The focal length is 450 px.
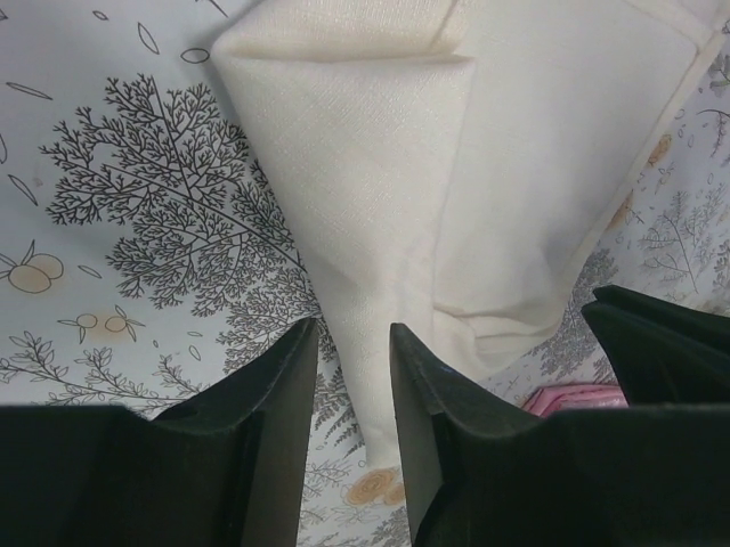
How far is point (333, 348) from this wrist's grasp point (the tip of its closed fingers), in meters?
0.07

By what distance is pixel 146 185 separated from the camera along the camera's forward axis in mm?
136

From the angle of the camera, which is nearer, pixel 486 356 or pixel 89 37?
pixel 89 37

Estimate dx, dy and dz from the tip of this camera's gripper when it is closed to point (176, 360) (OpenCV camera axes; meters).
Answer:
(-0.070, 0.015, 0.027)

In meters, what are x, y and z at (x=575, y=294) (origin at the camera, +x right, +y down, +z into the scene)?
(0.146, 0.011, 0.296)

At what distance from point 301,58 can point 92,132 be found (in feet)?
0.20

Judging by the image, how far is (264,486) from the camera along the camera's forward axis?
6.5 cm

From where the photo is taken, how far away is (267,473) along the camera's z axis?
6.7cm

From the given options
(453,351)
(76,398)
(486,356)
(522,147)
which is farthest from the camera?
(486,356)

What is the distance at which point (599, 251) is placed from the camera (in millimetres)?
281

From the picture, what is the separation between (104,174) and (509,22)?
146 mm

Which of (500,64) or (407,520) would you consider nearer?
(407,520)

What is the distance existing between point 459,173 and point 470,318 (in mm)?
96

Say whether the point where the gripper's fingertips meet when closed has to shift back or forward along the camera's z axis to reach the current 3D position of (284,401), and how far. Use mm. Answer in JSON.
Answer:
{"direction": "back", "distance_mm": 64}

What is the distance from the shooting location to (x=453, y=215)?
0.663 ft

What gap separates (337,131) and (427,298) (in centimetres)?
8.8

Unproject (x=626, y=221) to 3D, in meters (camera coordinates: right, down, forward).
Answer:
(0.169, -0.035, 0.277)

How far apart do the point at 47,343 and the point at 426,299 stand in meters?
0.14

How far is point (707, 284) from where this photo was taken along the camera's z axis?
400mm

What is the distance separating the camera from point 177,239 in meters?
0.15

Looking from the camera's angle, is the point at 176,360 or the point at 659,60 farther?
the point at 659,60

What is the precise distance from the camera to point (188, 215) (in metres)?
0.15

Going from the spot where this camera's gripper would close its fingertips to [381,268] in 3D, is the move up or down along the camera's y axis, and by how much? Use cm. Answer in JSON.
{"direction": "up", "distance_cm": 2.1}

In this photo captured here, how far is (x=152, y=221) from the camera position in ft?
0.47

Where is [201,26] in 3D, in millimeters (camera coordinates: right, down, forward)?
(-42, -68, 120)

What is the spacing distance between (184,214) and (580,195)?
198 millimetres

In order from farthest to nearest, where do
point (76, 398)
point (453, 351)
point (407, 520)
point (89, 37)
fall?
1. point (453, 351)
2. point (76, 398)
3. point (89, 37)
4. point (407, 520)
